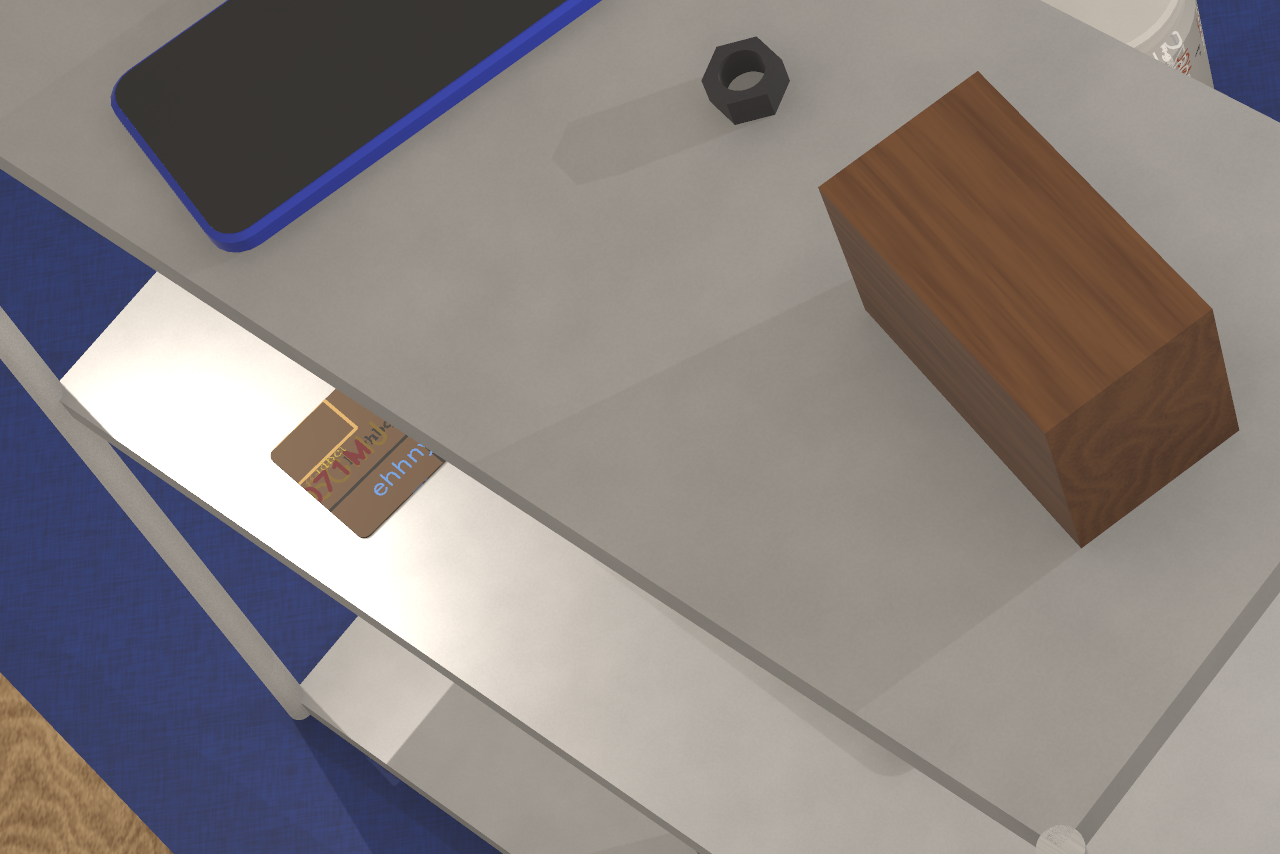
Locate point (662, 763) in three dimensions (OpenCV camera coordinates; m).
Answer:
(0.007, 0.110, 1.162)

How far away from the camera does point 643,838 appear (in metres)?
1.447

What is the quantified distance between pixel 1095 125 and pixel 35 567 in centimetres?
79.9

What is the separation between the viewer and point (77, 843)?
1208 mm

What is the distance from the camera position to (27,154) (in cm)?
100.3

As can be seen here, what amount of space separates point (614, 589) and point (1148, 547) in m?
0.366

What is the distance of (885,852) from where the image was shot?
112.7cm

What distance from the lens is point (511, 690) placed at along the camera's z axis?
46.80 inches

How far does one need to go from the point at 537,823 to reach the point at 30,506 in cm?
30.9

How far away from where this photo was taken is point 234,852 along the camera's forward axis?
150.6 cm

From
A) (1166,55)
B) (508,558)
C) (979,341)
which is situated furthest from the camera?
(1166,55)

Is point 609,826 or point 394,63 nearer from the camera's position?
point 394,63

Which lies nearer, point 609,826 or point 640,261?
point 640,261

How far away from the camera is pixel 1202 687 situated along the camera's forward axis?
2.779ft

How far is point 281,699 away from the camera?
1.511 meters

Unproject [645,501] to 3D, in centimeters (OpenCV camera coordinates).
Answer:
(0.1, 1.9, 89.8)

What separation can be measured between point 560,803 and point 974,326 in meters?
0.668
